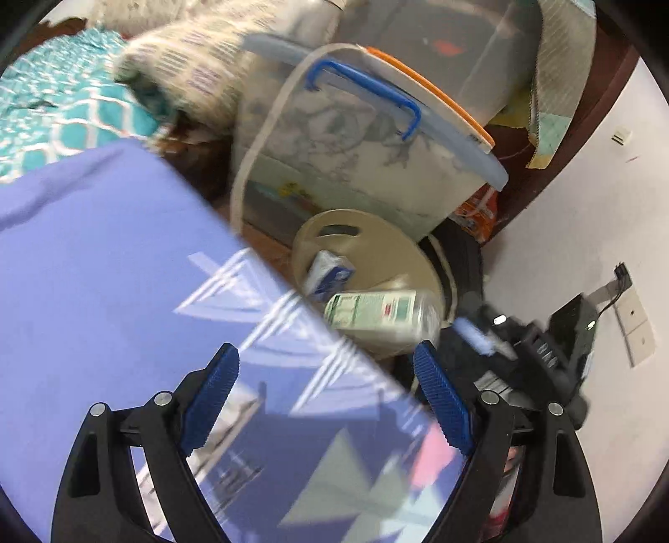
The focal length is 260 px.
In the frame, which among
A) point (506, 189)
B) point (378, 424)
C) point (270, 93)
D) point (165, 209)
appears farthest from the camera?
point (506, 189)

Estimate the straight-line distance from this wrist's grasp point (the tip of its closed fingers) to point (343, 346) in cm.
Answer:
8.7

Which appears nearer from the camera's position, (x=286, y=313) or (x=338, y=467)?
(x=338, y=467)

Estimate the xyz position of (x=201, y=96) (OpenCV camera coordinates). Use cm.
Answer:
(-21.3, -31.0, 30.8)

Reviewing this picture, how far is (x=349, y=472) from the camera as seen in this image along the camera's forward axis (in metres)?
0.155

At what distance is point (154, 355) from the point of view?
0.152m

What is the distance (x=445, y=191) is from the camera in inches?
13.61

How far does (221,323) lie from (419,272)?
296mm

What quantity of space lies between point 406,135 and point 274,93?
208mm

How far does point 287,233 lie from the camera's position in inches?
20.13

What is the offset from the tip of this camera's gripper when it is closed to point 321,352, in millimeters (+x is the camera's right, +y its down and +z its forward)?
(-5, 23, 74)

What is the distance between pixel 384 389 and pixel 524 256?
0.977 metres

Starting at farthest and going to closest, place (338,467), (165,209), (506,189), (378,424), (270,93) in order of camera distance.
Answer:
(506,189) > (270,93) > (165,209) > (378,424) > (338,467)

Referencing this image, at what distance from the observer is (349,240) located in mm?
402

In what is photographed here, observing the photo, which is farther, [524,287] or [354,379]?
[524,287]

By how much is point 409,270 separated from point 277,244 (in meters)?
0.290

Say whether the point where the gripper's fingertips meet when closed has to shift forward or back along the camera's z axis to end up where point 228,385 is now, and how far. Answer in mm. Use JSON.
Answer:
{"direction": "back", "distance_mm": 36}

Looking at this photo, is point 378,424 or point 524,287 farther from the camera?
point 524,287

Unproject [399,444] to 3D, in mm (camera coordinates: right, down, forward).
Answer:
(61, 139, 181)

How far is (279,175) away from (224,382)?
15.53 inches

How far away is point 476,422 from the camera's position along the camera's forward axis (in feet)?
0.198

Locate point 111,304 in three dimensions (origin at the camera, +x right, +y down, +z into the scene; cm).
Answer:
(-17.7, 1.9, 15.4)

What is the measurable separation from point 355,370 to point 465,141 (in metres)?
0.305

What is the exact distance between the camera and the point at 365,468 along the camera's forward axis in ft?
0.528

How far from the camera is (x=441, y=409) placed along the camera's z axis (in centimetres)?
7.9

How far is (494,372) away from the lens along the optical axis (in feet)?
0.715

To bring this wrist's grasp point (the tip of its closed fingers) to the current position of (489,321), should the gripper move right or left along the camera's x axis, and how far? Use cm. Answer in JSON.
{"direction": "right", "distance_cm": 12.4}
